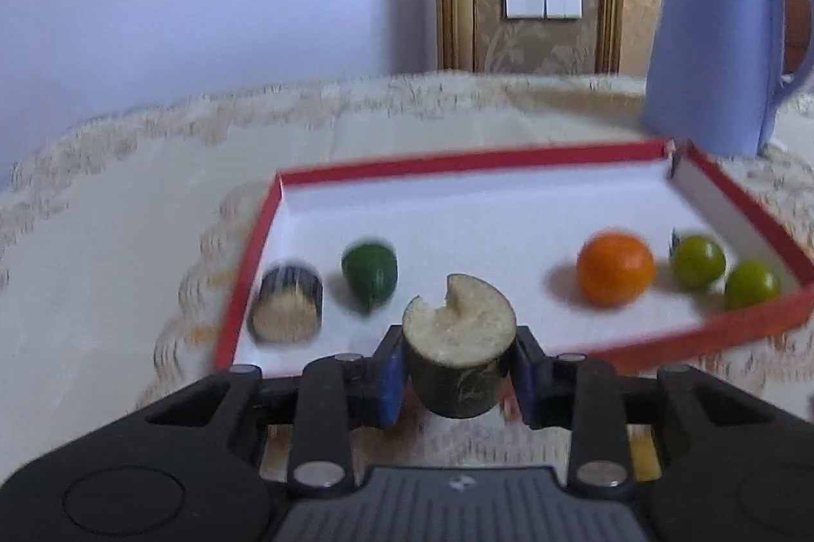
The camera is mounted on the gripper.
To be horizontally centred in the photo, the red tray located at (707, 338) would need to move left.
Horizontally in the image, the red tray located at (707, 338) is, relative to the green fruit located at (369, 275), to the right.
